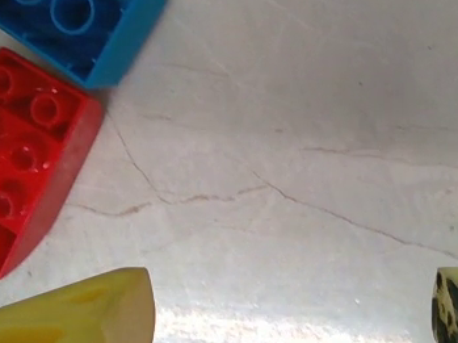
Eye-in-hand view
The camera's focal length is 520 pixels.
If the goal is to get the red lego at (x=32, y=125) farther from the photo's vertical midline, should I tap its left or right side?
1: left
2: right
2
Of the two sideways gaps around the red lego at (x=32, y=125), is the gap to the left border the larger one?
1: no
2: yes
1
